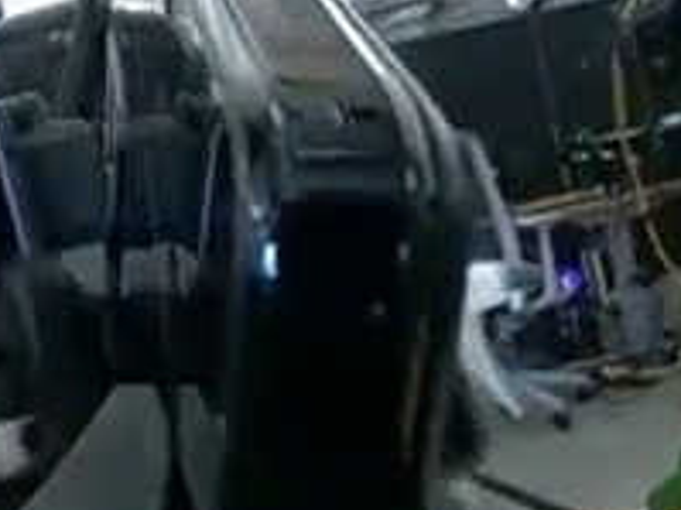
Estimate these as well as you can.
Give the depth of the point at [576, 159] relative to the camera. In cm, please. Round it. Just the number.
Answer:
427
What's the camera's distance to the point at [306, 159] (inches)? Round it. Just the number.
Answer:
2
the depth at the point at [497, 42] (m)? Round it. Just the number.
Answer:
4.19
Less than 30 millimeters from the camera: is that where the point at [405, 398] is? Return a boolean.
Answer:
false
